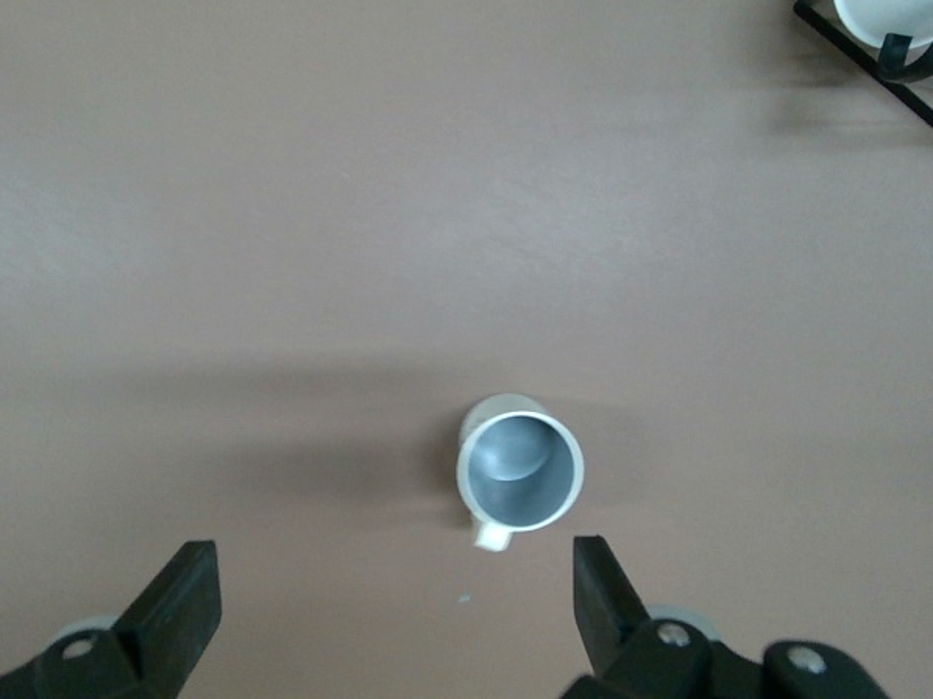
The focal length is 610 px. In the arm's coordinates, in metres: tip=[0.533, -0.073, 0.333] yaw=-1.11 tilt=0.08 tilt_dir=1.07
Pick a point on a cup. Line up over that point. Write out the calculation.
Cup: pixel (520, 468)
Spot straight below the gripper: (438, 377)
Error right in the image: about 0.067 m
Error up in the image: about -0.076 m
Image right, in the arm's axes = (cos(yaw), sin(yaw)) = (cos(-1.11), sin(-1.11)) = (0.445, -0.896)
Image up, in the arm's axes = (-sin(yaw), cos(yaw)) = (0.896, 0.445)
Move = error right * image right + error up * image up = 0.067 * (0.445, -0.896) + (-0.076) * (0.896, 0.445) = (-0.038, -0.094) m
Goal = tip + move = (0.533, -0.073) + (-0.038, -0.094) = (0.495, -0.167) m
Distance to move = sqrt((-0.038)^2 + (-0.094)^2) = 0.101 m
Already lined up (within 0.02 m)? 0.101 >= 0.02, so no
